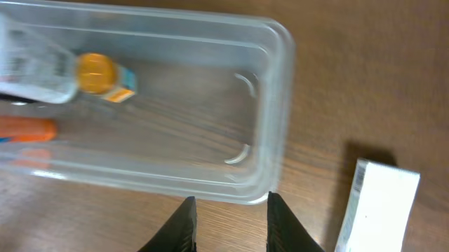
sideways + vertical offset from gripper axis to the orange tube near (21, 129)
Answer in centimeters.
20.7 centimeters left, 2.8 centimeters down
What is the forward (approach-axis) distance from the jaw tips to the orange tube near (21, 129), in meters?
about 0.135 meters
